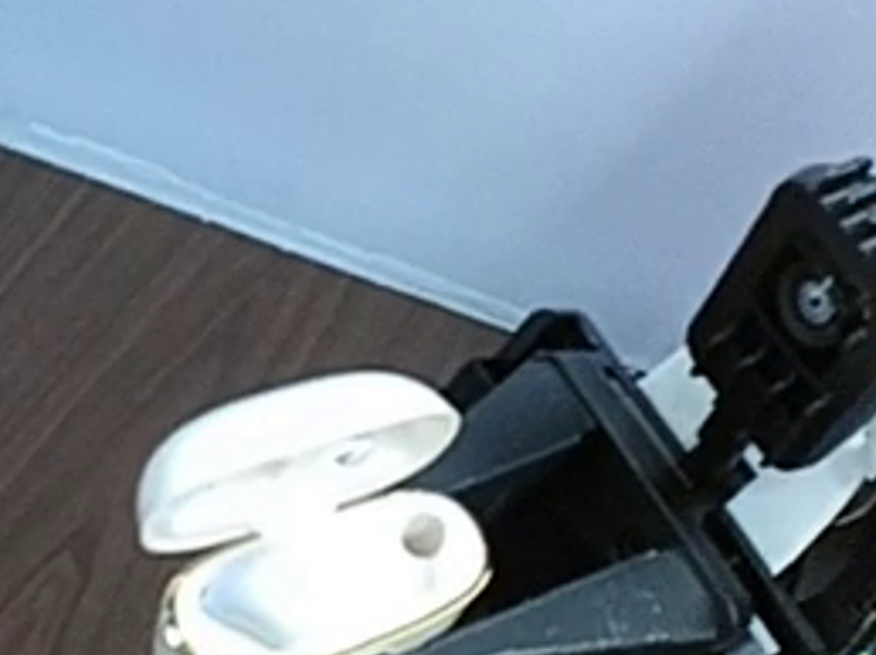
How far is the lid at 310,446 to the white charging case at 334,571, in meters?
0.019 meters
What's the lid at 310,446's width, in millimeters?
19 millimeters
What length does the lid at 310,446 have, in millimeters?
51 millimeters
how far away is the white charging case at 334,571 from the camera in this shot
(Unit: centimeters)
16.4 centimeters
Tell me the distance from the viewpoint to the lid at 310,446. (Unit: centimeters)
16.6 centimeters
